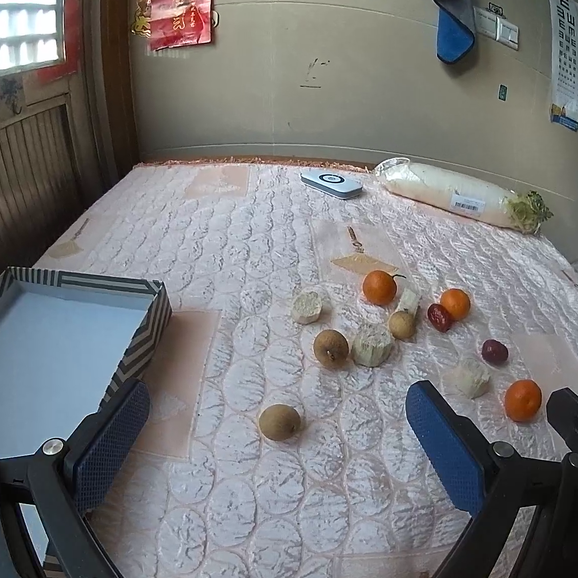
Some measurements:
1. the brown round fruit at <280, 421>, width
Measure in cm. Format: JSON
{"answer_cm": 2.5}
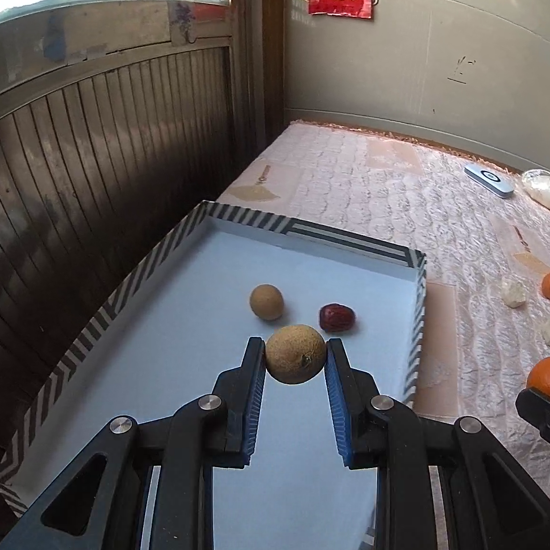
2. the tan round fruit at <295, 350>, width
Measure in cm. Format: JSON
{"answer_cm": 2.4}
